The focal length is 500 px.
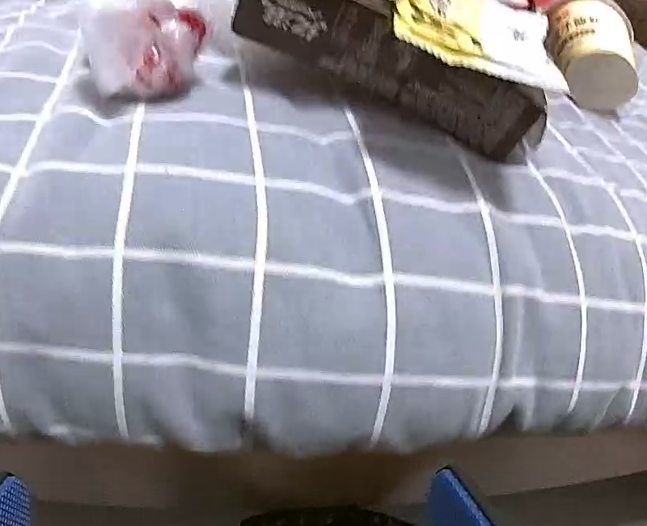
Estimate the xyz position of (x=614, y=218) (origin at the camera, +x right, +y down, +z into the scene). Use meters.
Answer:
(0.154, -0.029, 0.229)

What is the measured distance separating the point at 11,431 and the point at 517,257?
218 mm

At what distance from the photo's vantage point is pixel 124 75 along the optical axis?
0.196 meters

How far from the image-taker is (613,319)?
204 mm

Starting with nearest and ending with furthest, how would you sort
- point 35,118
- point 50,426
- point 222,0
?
point 50,426
point 35,118
point 222,0

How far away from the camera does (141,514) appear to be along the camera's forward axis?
1.761ft

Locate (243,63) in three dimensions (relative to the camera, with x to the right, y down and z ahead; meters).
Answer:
(-0.038, -0.109, 0.252)

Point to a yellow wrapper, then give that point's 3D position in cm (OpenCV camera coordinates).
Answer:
[466, 17], at (7.3, -12.0, 21.4)

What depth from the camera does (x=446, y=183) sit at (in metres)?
0.213

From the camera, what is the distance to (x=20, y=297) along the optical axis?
0.492 feet

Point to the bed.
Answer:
[247,264]

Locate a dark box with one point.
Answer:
[385,61]

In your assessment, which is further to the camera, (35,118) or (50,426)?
(35,118)

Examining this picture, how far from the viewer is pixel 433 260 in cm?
18.9

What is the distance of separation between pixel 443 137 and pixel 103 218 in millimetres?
162

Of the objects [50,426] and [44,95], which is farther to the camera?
[44,95]

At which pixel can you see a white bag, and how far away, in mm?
(142,41), 192 mm

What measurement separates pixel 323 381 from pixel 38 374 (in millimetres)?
103

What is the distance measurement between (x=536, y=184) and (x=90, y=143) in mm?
205

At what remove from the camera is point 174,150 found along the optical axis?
188mm

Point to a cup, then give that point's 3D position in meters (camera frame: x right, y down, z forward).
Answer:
[595,49], at (0.209, -0.164, 0.309)

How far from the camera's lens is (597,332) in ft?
0.658
